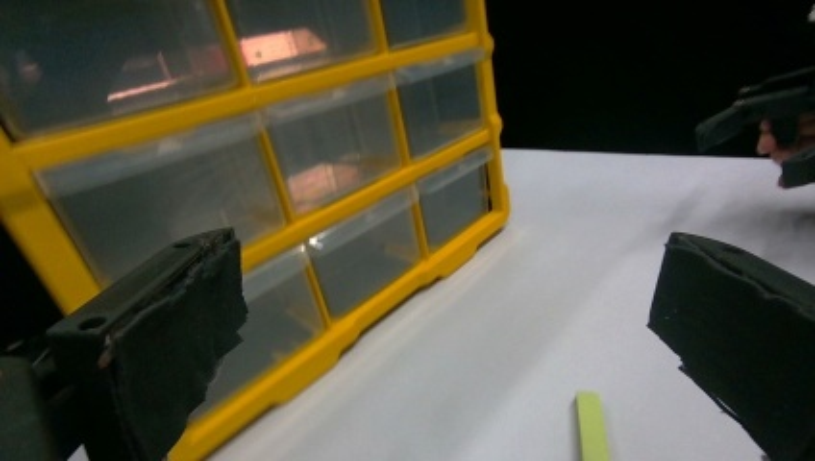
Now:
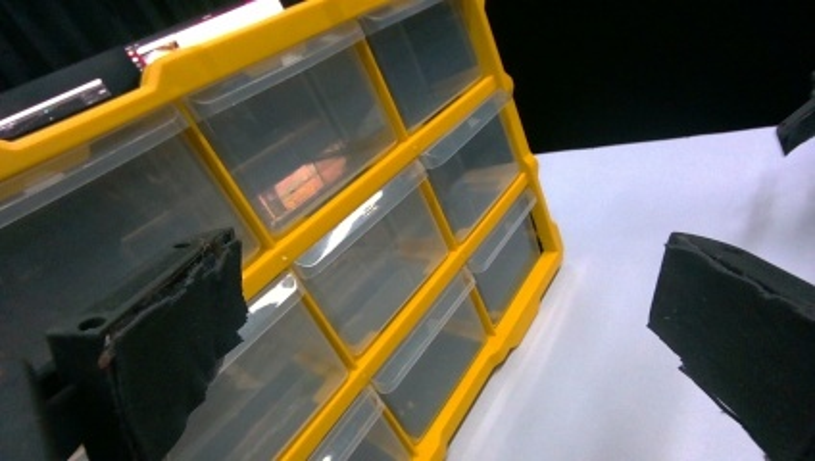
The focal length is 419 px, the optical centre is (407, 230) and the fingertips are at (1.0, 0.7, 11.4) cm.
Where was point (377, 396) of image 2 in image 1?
[306, 255]
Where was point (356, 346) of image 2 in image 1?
[297, 206]
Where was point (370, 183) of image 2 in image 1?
[345, 73]
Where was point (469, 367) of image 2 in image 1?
[398, 279]
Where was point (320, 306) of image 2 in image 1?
[274, 149]
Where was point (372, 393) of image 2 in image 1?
[301, 251]
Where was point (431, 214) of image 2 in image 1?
[393, 125]
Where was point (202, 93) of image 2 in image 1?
out of view
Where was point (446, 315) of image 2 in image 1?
[386, 215]
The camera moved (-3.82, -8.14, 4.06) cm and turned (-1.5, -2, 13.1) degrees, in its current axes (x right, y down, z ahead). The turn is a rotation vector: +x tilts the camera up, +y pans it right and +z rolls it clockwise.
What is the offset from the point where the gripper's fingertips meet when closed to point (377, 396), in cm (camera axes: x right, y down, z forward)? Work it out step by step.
Same point in image 1: (306, 255)
Lens distortion: small
Without the rotation = (306, 255) rotated by (1.5, 2, -13.1) degrees = (328, 264)
Shift in y = 264 - 396 = -132 px
Pixels from centre = 264 - 230 = 34 px
Depth = (focal length × move down - pixels from centre × move ahead) / shift = (419 × (-8.14) - 34 × 4.06) / (-132) = (-3410.66 - 138.04) / (-132) = -3548.7 / (-132) = 26.9 cm
Right of the camera = (x - centre x) × depth / focal length = (377 - 407) × 26.9 / 419 = -1.9 cm
Down from the camera = (y - centre y) × depth / focal length = (396 - 230) × 26.9 / 419 = 10.7 cm
From the fingertips = (right, down, depth) - fingertips = (-1.9, 10.7, 26.9) - (1.0, 0.7, 11.4) = (-2.9, 10.0, 15.5) cm
Between the fingers? no
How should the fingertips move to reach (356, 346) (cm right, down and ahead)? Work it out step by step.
Same point in image 1: (297, 206)
Lens distortion: small
Without the rotation = (297, 206) rotated by (1.5, 2, -13.1) degrees = (308, 219)
Shift in y = 219 - 346 = -127 px
Pixels from centre = 219 - 230 = -11 px
Depth = (focal length × move down - pixels from centre × move ahead) / shift = (419 × (-8.14) - (-11) × 4.06) / (-127) = (-3410.66 - (-44.66)) / (-127) = -3366 / (-127) = 26.5 cm
Right of the camera = (x - centre x) × depth / focal length = (356 - 407) × 26.5 / 419 = -3.2 cm
Down from the camera = (y - centre y) × depth / focal length = (346 - 230) × 26.5 / 419 = 7.3 cm
From the fingertips = (right, down, depth) - fingertips = (-3.2, 7.3, 26.5) - (1.0, 0.7, 11.4) = (-4.2, 6.6, 15.1) cm
Between the fingers? no
